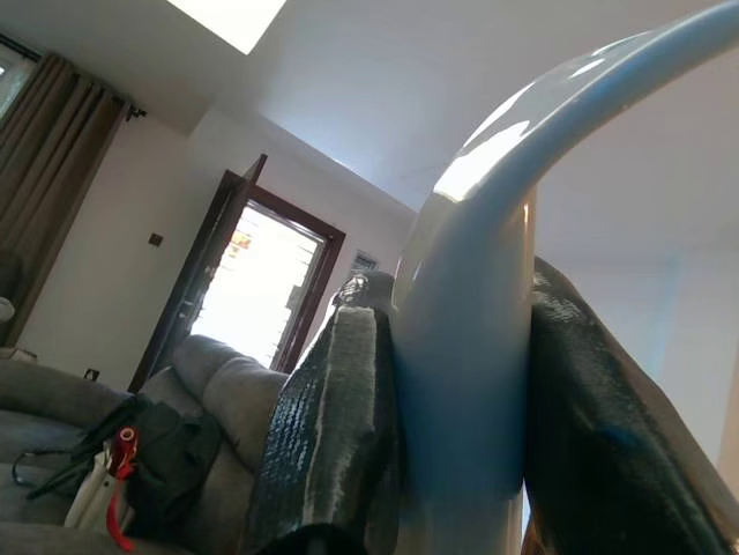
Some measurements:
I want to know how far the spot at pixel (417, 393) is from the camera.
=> 6.7 centimeters
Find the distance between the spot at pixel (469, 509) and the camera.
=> 7.4 centimeters
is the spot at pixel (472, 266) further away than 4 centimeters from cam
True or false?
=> true
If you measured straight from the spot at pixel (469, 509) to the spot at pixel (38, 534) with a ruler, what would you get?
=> 108.5 centimeters
